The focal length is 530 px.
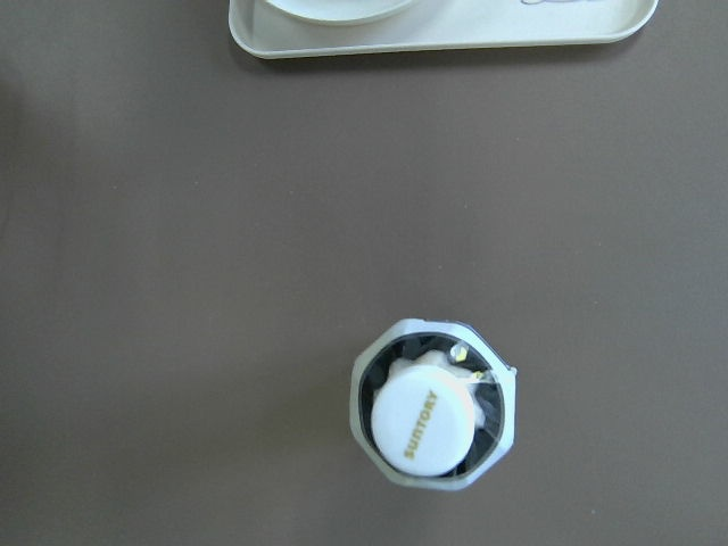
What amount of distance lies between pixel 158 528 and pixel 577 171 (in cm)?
38.4

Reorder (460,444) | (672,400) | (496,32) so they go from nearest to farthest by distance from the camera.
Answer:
1. (460,444)
2. (672,400)
3. (496,32)

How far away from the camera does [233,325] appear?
1.258ft

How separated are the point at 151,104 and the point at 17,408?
260mm

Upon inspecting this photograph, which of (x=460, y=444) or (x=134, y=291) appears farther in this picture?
(x=134, y=291)

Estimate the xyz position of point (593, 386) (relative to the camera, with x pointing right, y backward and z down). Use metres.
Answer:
(0.145, -0.335, 0.073)

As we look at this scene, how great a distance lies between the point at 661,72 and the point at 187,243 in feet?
1.165

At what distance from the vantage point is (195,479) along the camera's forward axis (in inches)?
14.72

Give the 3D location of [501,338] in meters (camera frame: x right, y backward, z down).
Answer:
(0.090, -0.349, 0.044)

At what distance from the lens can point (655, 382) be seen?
32.9cm

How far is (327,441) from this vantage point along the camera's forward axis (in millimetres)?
360

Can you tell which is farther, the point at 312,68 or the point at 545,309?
the point at 312,68

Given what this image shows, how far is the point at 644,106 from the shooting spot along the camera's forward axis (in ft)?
1.152

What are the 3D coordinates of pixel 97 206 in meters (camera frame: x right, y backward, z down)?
(-0.212, -0.416, -0.051)

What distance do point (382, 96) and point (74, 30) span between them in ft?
0.901

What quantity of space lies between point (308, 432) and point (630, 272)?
0.239 meters

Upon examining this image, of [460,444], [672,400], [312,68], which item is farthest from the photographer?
[312,68]

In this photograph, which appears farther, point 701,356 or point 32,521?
point 32,521

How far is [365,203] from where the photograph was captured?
14.84 inches

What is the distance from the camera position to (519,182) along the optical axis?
1.179 feet

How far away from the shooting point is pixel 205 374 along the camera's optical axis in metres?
0.383

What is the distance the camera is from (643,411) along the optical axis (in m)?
0.328

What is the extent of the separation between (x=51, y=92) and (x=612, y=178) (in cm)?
44.4
